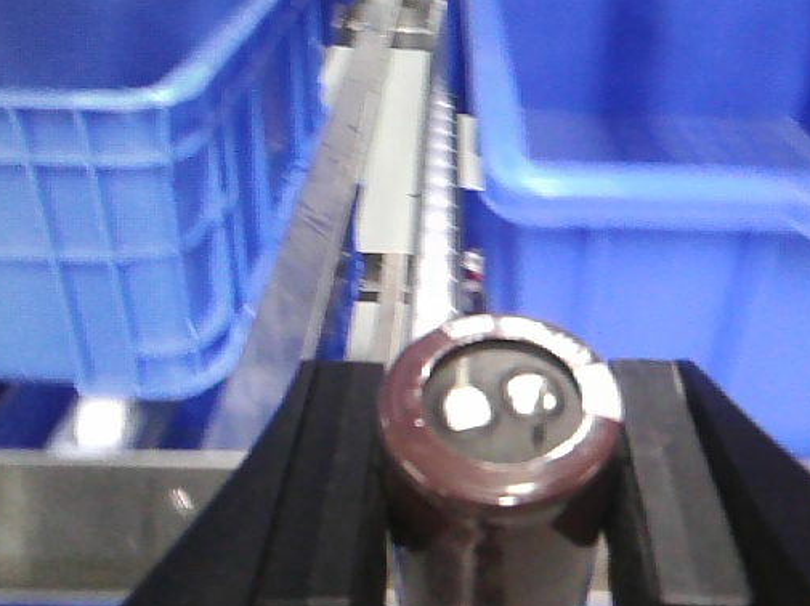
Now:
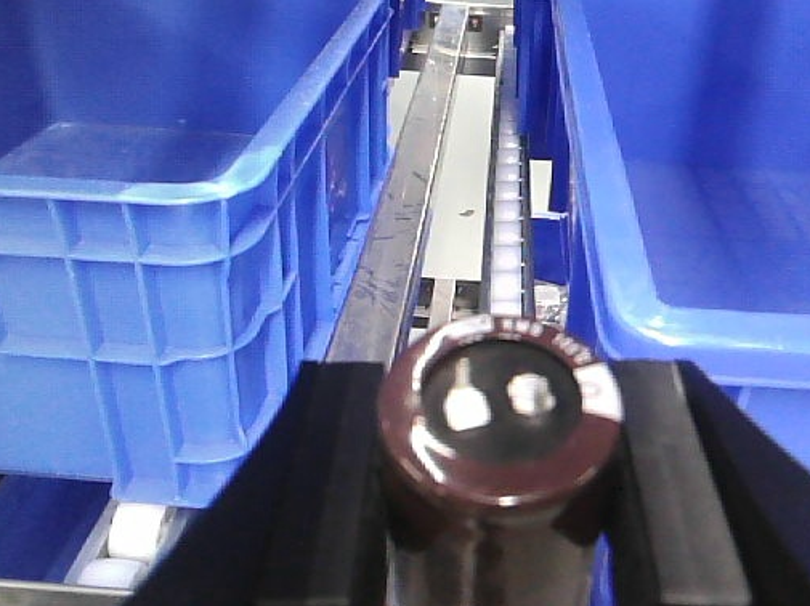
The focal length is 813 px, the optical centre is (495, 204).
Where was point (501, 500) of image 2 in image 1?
moved
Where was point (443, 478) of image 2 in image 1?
moved
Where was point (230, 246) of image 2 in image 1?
[172, 152]
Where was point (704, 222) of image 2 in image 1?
[615, 159]
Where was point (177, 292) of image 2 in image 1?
[127, 194]
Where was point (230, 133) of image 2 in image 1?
hidden
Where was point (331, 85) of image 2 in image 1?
[261, 28]
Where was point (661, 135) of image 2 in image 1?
[576, 86]
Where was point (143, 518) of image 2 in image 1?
[108, 413]
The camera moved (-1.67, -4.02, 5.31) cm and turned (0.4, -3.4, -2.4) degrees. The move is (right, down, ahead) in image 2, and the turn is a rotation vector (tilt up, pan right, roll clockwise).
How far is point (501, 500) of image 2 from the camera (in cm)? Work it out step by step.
In image 1: it moved, so can't triangulate
Depth ≈ 8.1 cm
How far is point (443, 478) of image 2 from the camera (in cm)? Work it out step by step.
In image 1: it moved, so can't triangulate
Depth ≈ 8.1 cm
